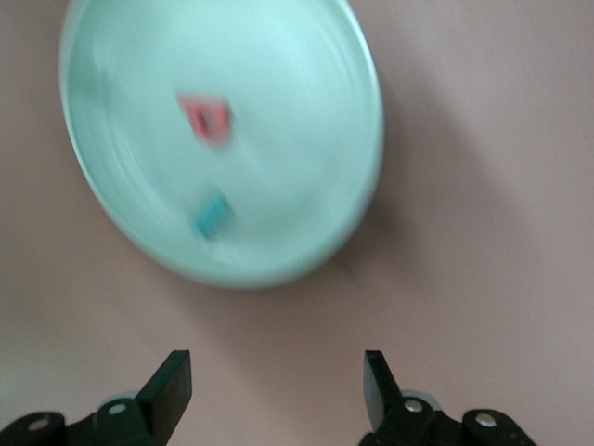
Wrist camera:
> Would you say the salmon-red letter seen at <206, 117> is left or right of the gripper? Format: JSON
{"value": "left"}
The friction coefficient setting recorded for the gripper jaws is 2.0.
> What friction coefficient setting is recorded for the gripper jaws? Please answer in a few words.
2.0
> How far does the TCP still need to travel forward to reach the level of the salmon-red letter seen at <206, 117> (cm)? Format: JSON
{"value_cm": 7.7}
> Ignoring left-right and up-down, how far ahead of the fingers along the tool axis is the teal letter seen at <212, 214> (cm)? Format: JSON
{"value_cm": 9.4}
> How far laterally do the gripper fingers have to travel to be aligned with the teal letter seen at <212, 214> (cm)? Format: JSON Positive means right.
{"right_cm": -5.1}
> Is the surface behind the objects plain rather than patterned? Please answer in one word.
Yes
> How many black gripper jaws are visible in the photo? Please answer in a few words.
Two gripper jaws
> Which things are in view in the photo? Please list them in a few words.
Round dish, red piece, teal piece, gripper jaws
